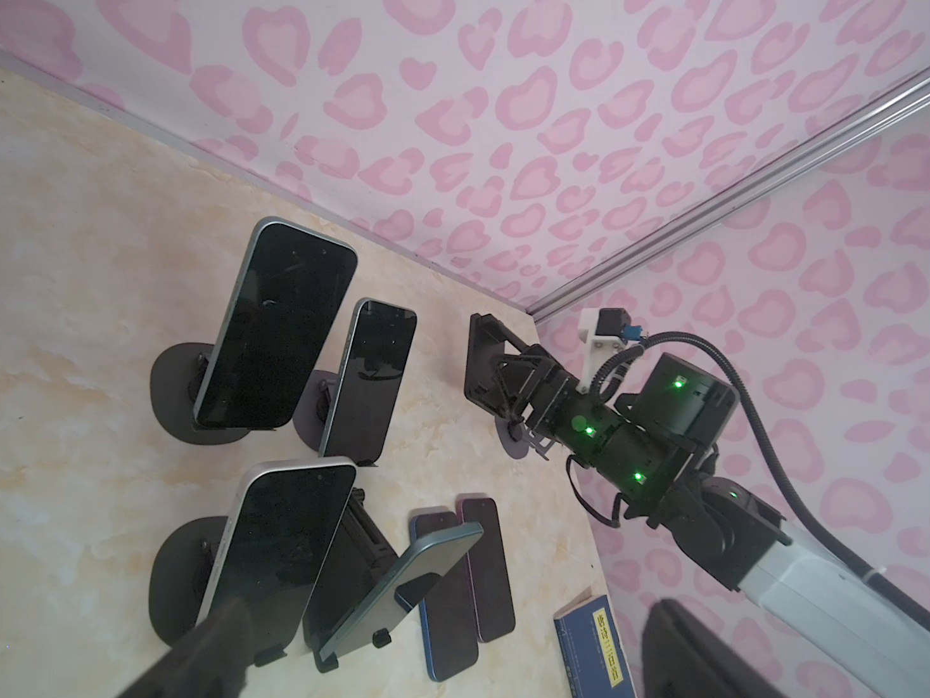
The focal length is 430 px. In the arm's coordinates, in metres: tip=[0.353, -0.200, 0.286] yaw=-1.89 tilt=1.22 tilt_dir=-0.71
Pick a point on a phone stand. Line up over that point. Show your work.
Phone stand: pixel (170, 401)
Going straight down, the gripper lands at: (103, 668)
Error right in the image ≈ -0.018 m, after correcting for the viewing angle (in raw pixels, the point is right of the landing spot)
Error up in the image ≈ 0.162 m
Image right, in the arm's axes = (cos(yaw), sin(yaw)) = (cos(-1.89), sin(-1.89)) = (-0.314, -0.949)
Image up, in the arm's axes = (-sin(yaw), cos(yaw)) = (0.949, -0.314)
Move = error right * image right + error up * image up = -0.018 * (-0.314, -0.949) + 0.162 * (0.949, -0.314) = (0.159, -0.034) m
Target = tip + move = (0.353, -0.200) + (0.159, -0.034) = (0.512, -0.234) m
Length of the move = sqrt(0.159^2 + (-0.034)^2) = 0.163 m
Lined up before the move (within 0.02 m)? 0.163 >= 0.02, so no
